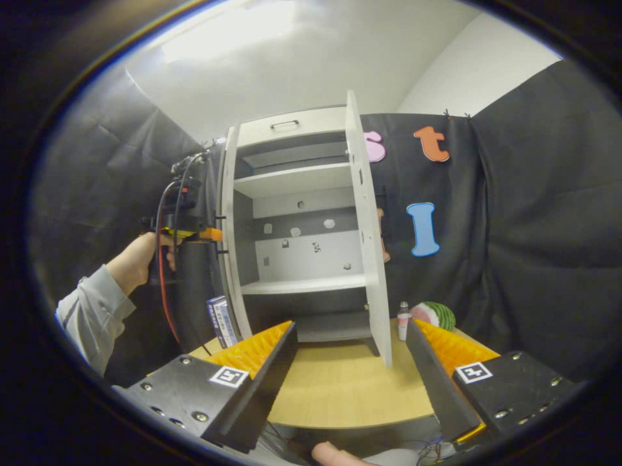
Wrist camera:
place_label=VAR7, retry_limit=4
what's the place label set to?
VAR7
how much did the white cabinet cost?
Can't tell the cabinet's price from a photo.
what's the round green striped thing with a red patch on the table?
It looks like a watermelon-style ball or toy.
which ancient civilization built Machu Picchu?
The Inca
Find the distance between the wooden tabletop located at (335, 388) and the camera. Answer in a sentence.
The camera depth at the wooden tabletop located at (335, 388) is 430 mm.
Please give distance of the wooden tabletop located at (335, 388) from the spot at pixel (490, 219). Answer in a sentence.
In the real scene, the wooden tabletop located at (335, 388) and the spot at pixel (490, 219) are separated by 1126 mm, point to point.
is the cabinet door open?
Yes, the cabinet door is swung open.
